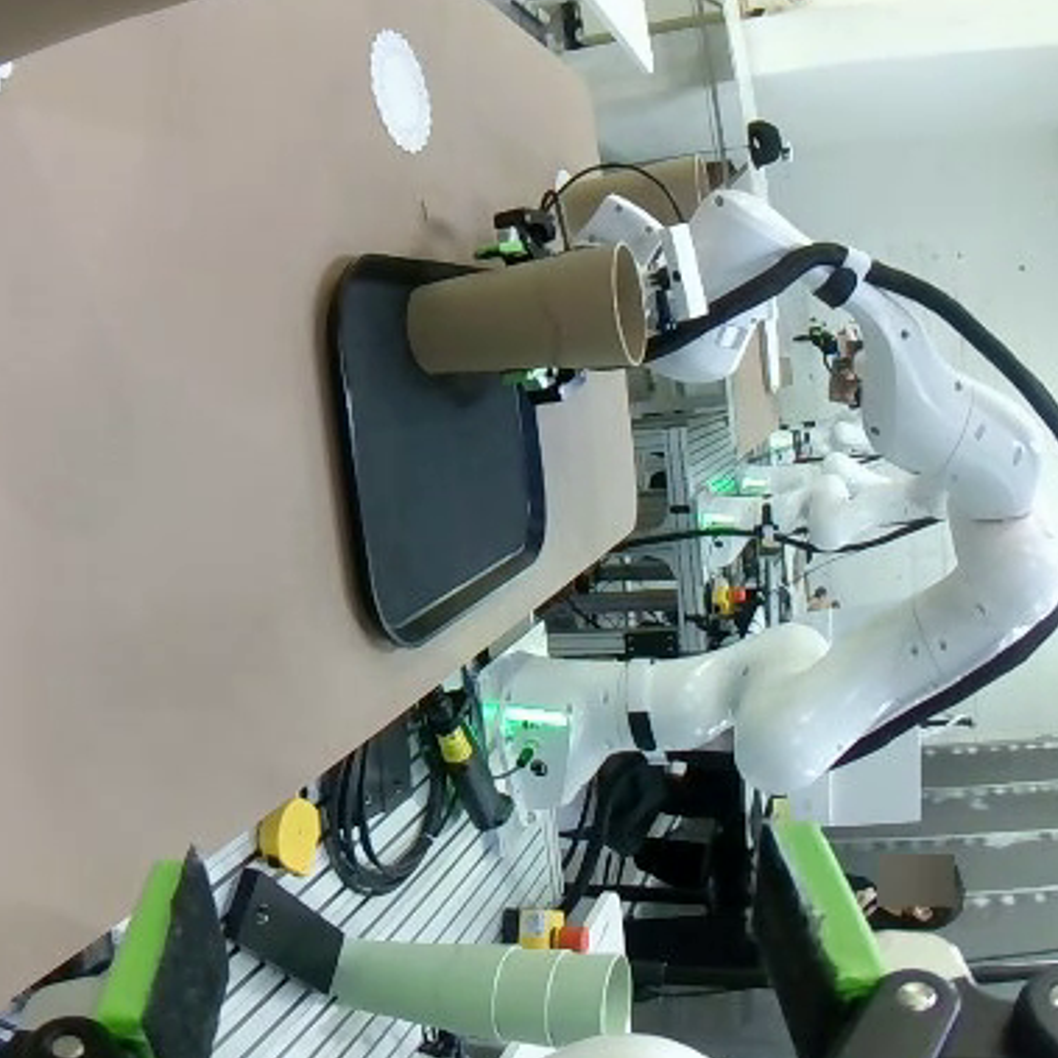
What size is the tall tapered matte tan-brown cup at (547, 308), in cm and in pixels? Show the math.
Actual size ≈ 16.7 cm
Endpoints: (408, 313), (642, 305)
Apparent size = √((642 − 408)² + (313 − 305)²) = 234 px
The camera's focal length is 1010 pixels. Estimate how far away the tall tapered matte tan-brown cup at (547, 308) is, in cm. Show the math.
Depth = focal length × actual size ÷ apparent size = 1010 × 16.7 ÷ 234 = 72.1 cm
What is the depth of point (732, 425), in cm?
265.2
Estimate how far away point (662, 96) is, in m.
4.016
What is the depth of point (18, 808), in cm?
36.8
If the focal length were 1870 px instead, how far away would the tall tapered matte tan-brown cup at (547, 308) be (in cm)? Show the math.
Depth = focal length × actual size ÷ apparent size = 1870 × 16.7 ÷ 234 = 133.5 cm
